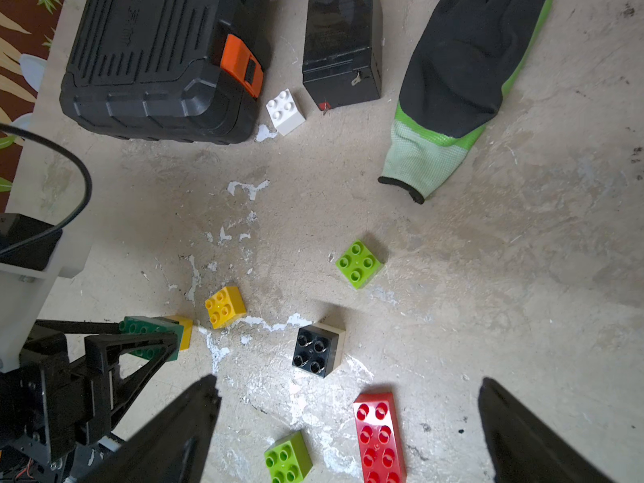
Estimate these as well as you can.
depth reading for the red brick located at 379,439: 0.217 m.
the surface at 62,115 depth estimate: 0.528 m.
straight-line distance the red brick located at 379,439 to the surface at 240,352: 0.167 m.
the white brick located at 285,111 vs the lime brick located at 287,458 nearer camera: The lime brick.
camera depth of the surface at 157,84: 0.302 m.
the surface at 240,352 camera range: 0.308 m.
